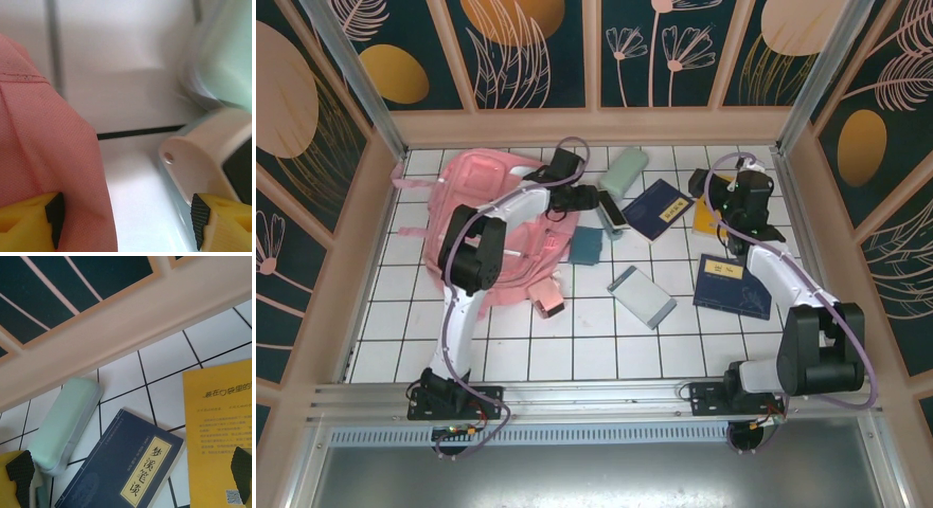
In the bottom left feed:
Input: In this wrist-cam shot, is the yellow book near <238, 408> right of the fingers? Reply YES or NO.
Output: YES
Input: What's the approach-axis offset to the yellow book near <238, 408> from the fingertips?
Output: Around 159 mm to go.
